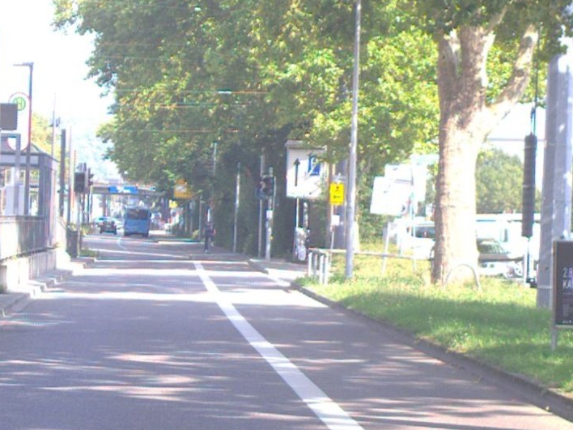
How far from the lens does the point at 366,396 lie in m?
23.6

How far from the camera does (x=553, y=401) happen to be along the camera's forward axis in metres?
23.5

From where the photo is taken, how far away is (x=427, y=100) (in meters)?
79.4

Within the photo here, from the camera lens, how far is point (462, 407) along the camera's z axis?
22.5 m

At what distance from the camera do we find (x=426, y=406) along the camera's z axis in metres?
22.4
